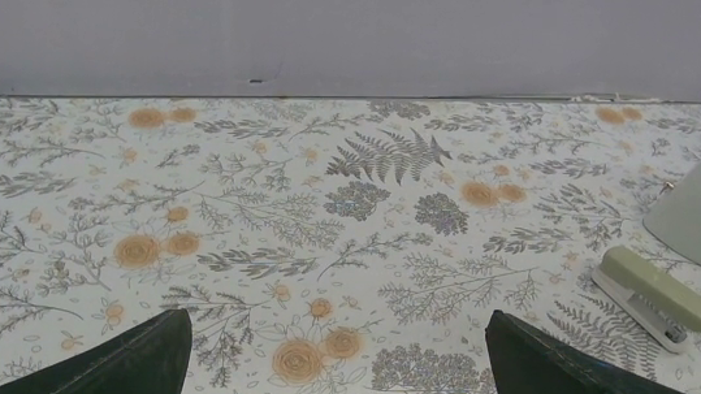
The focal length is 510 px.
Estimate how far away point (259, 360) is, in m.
0.41
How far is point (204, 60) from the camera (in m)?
0.62
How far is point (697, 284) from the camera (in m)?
0.52
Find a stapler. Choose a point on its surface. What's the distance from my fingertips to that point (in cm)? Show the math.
Where the fingertips would meet: pixel (340, 323), depth ≈ 14.9 cm
Stapler: pixel (654, 297), depth ≈ 44.7 cm
Forward = object depth - fingertip depth = 44.7 - 14.9 = 29.8 cm
Right of the fingertips ≈ 27.6 cm
Down from the fingertips ≈ 1.3 cm
Total distance = sqrt(forward^2 + right^2 + down^2) = sqrt(29.8^2 + 27.6^2 + 1.3^2) = 40.6 cm
